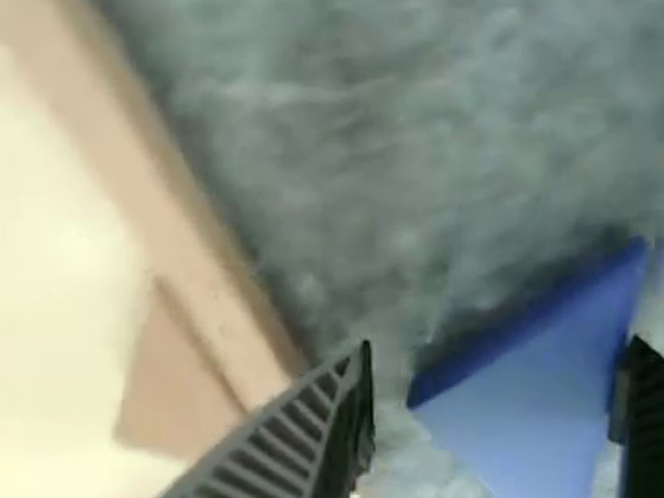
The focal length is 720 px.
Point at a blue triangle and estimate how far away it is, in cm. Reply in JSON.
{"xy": [517, 403], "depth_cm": 11.7}
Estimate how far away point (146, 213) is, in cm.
10.4
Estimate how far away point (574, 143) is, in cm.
10.7
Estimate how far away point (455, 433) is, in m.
0.12
